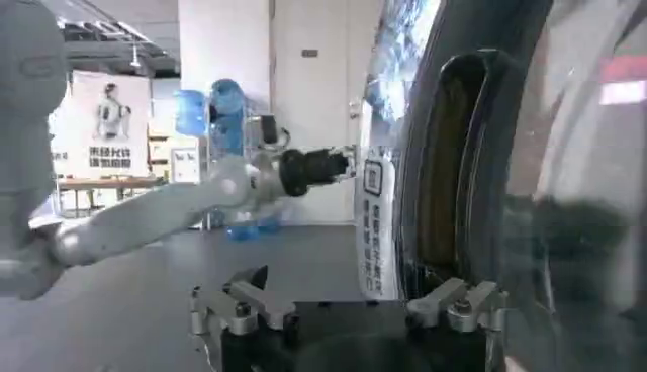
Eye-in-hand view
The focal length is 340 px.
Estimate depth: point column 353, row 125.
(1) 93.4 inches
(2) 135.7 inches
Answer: 2
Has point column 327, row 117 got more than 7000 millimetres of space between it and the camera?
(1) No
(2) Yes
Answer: 1
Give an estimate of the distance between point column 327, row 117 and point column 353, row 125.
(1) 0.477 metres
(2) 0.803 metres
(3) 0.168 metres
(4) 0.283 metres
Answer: 4
